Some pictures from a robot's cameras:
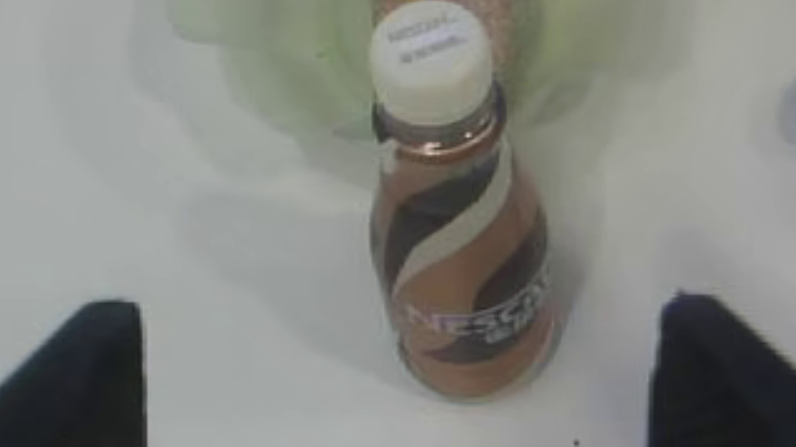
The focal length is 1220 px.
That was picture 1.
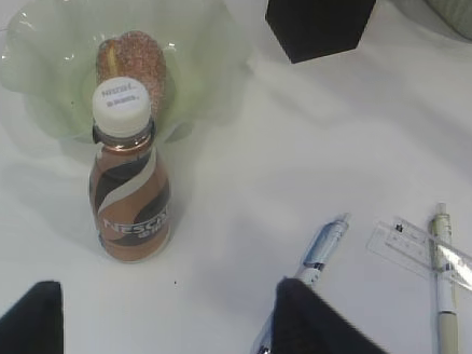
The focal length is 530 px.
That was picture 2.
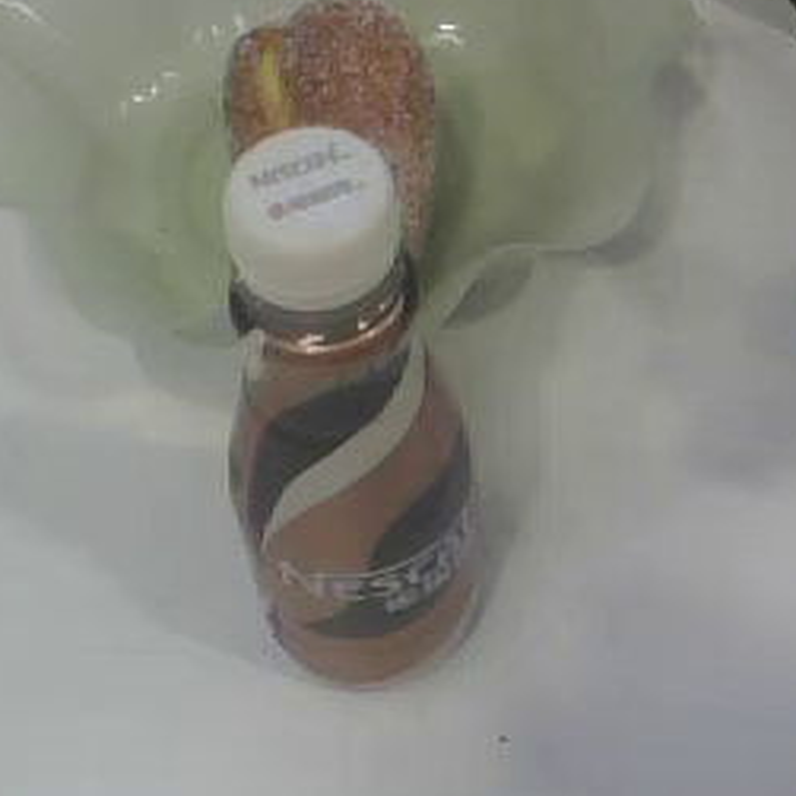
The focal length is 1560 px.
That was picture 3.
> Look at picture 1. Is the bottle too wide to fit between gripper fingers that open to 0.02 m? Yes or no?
yes
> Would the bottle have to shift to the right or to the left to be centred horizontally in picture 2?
right
